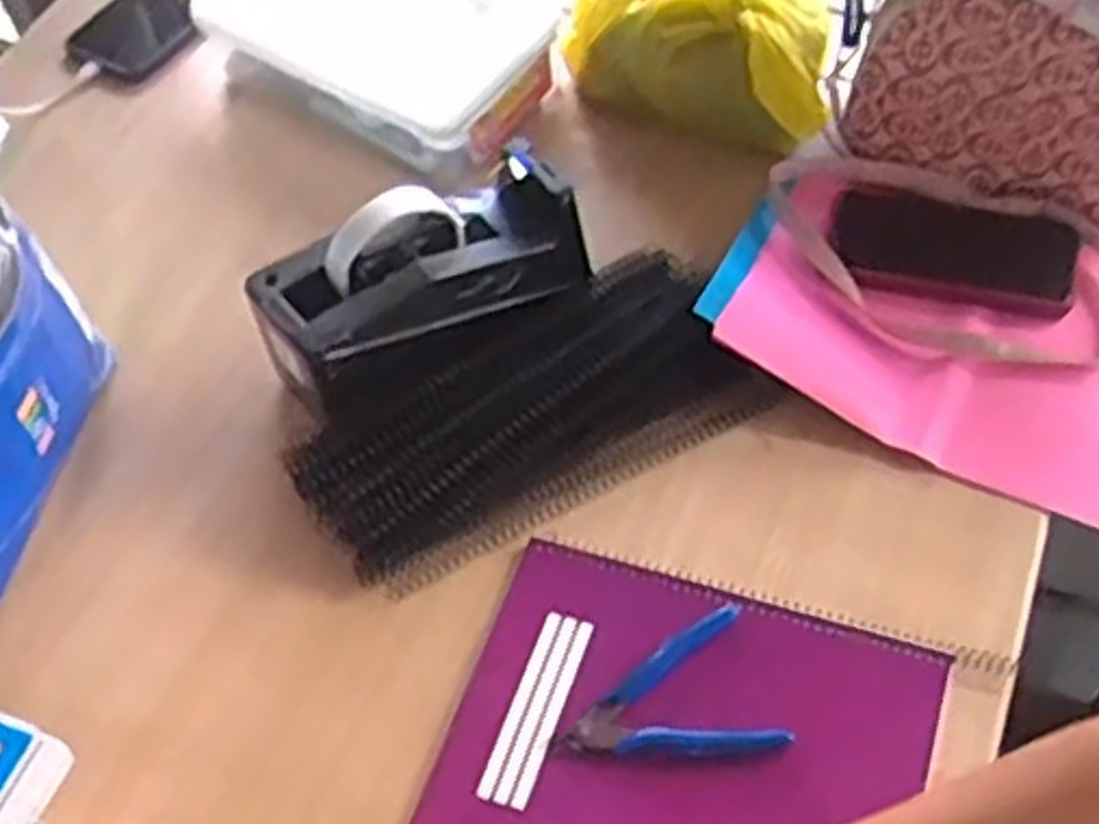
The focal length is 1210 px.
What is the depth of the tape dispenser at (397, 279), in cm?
71.9
